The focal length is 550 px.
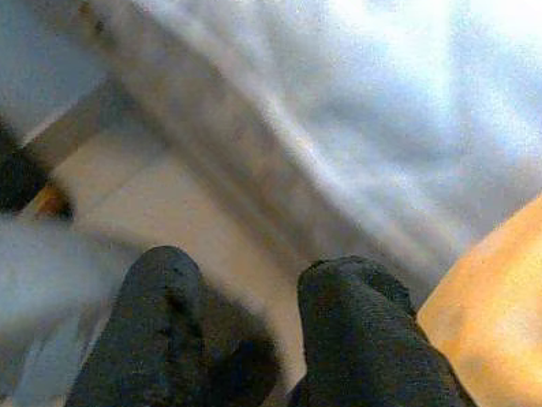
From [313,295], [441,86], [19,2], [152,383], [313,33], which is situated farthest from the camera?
[19,2]

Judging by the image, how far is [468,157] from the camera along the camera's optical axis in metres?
0.218

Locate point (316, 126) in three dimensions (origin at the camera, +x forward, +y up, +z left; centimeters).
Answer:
(29.2, 3.9, -2.2)

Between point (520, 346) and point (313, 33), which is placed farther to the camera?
point (313, 33)

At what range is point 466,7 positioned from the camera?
0.216 meters

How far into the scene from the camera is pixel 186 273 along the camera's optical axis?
91 millimetres

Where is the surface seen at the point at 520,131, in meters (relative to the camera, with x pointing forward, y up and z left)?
(0.200, 0.024, -0.084)

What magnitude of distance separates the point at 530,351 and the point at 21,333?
0.202 meters

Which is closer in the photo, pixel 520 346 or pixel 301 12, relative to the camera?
pixel 520 346

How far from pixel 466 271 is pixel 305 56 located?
0.145m

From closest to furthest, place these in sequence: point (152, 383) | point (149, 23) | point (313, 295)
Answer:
point (152, 383)
point (313, 295)
point (149, 23)

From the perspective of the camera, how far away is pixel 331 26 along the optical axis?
0.260m

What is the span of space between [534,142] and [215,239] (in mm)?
757

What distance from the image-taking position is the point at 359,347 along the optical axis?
0.233 feet

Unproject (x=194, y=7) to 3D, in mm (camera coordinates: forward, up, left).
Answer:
(354, 124, 49)

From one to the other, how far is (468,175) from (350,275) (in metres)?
0.148

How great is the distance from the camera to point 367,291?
85mm

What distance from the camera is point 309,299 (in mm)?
90

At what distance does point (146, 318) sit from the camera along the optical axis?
0.237ft

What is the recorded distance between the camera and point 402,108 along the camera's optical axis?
236 millimetres

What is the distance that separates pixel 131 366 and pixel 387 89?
19.9 cm

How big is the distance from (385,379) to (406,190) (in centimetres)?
19.4
